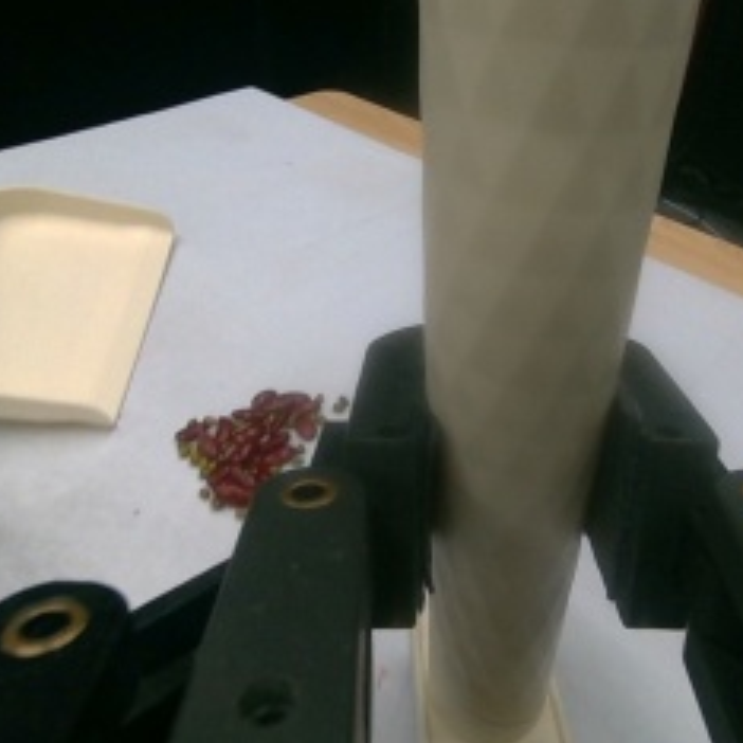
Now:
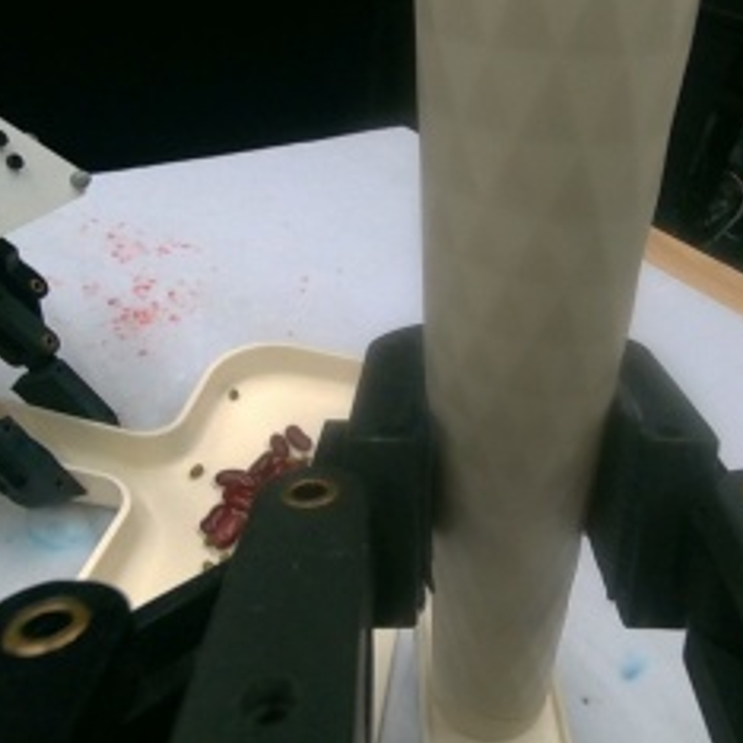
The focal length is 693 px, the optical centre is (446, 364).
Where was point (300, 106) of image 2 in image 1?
[187, 87]
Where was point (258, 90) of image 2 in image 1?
[140, 76]
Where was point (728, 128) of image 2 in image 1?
hidden
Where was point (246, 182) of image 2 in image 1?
[81, 159]
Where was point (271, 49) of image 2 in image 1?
[146, 33]
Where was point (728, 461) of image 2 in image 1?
hidden
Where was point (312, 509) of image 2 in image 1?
on the gripper
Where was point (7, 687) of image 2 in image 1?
on the gripper
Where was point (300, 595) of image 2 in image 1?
on the gripper
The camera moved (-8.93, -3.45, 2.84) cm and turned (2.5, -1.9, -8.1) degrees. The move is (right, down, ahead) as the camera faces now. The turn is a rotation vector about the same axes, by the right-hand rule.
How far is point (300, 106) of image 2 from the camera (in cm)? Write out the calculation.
Same point in image 1: (187, 87)
Lens distortion: small
With the camera's turn undone = (187, 87) rotated by (-2.5, 1.9, 8.1) degrees = (255, 93)
Shift in x = 255 - 300 = -45 px
Pixels from centre = 255 - 446 = -191 px
Depth = (focal length · move right - pixels from centre · move ahead) / shift = (693 · (-8.93) - (-191) · 2.84) / (-45) = (-6188.49 - (-542.44)) / (-45) = -5646.05 / (-45) = 125.5 cm
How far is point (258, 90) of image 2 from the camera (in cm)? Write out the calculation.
Same point in image 1: (140, 76)
Lens distortion: small
With the camera's turn undone = (140, 76) rotated by (-2.5, 1.9, 8.1) degrees = (212, 77)
Shift in x = 212 - 258 = -46 px
Pixels from centre = 212 - 446 = -234 px
Depth = (focal length · move right - pixels from centre · move ahead) / shift = (693 · (-8.93) - (-234) · 2.84) / (-46) = (-6188.49 - (-664.56)) / (-46) = -5523.93 / (-46) = 120.1 cm
